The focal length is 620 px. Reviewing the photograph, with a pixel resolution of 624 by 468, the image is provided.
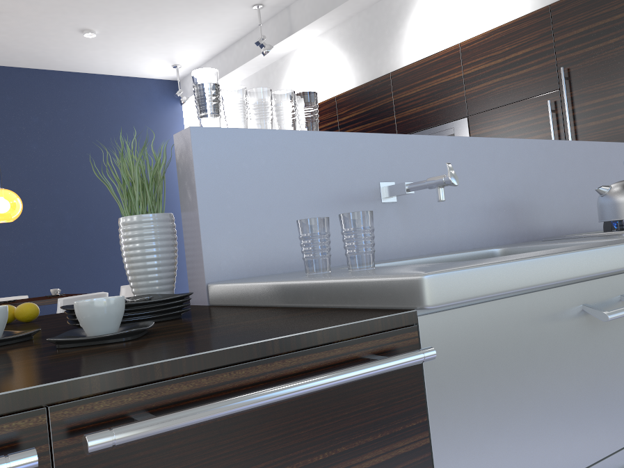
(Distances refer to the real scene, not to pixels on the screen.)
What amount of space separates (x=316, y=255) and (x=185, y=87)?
300 inches

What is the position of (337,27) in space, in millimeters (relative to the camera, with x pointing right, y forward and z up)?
(260, 6257, 2090)

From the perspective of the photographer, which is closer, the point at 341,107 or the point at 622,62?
the point at 622,62

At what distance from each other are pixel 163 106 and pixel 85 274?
2.49 metres

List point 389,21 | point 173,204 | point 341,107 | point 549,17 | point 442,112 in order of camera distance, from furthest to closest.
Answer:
point 173,204 → point 341,107 → point 389,21 → point 442,112 → point 549,17

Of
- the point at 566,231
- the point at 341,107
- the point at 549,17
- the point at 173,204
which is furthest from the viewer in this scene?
the point at 173,204

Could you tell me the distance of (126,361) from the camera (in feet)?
2.38

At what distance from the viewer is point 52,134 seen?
7.47 m

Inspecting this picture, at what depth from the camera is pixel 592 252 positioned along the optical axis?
1214 millimetres

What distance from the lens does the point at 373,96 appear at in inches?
229

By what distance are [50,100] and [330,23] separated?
3.66 meters

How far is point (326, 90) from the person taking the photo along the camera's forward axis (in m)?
6.47

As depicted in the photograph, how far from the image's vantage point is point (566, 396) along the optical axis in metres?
1.17

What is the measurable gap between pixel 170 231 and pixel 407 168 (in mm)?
789

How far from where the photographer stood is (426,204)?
201 centimetres

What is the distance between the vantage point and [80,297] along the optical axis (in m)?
4.79

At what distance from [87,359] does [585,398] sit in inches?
36.7

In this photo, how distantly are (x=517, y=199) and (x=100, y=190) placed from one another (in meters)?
6.47

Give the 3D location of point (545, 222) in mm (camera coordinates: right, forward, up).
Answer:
(902, 2394, 46)

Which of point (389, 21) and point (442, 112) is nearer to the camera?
point (442, 112)

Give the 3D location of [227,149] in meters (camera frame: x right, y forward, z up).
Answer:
(-0.22, 1.58, 0.22)

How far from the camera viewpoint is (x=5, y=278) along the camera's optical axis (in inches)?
277
